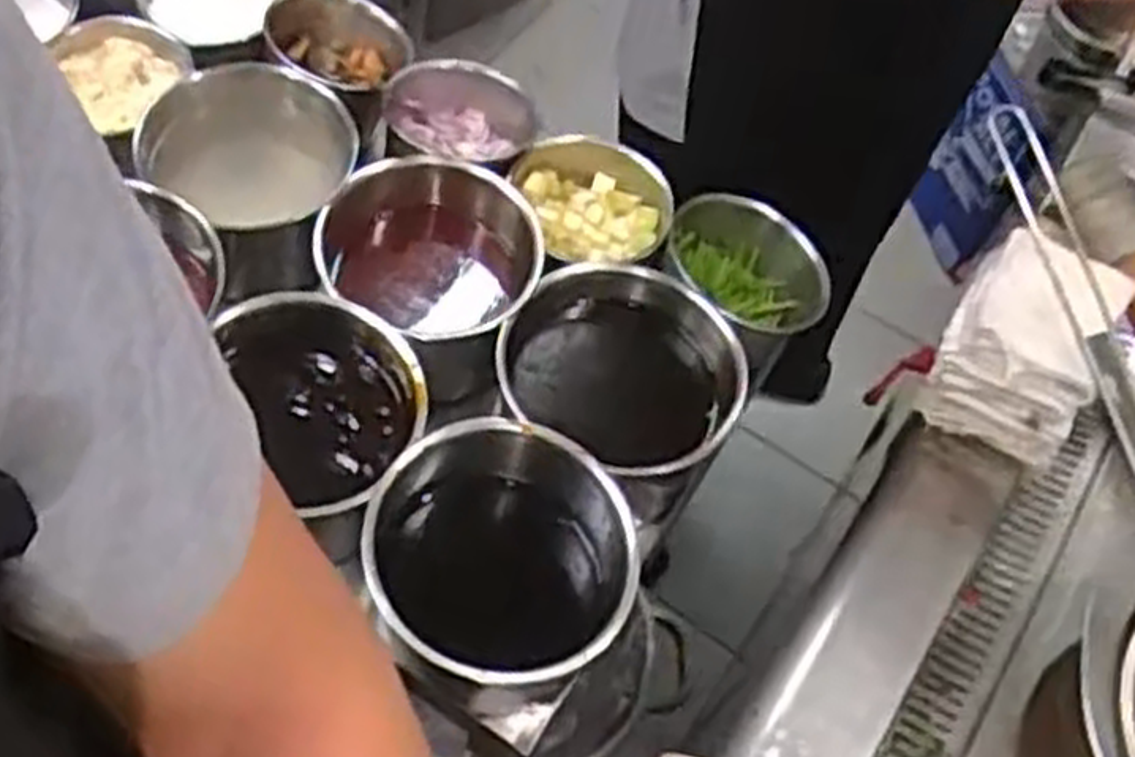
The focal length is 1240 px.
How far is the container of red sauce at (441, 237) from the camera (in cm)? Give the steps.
Edge pixels: (312, 249), (543, 249)
Real size ~ 16.6 cm
Size in the image = 543 - 312 = 231 px
Depth = focal length * real size / size in the image = 1240 * 16.6 / 231 = 89.1 cm
